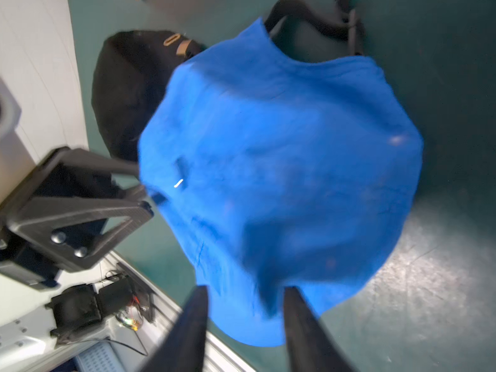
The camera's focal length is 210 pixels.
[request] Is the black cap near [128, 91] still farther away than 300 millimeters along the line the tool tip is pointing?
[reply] no
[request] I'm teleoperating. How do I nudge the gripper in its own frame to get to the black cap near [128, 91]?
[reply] left: 141 millimeters, up: 60 millimeters, forward: 211 millimeters
